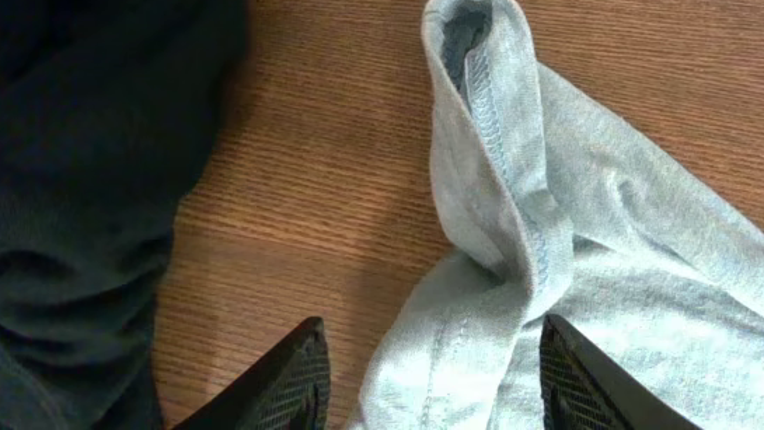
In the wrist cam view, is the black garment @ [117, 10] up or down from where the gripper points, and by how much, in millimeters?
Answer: Up: 57 mm
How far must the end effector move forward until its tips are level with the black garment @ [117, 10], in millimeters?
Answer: 86 mm
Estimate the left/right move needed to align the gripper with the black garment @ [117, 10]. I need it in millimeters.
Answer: Left: 104 mm
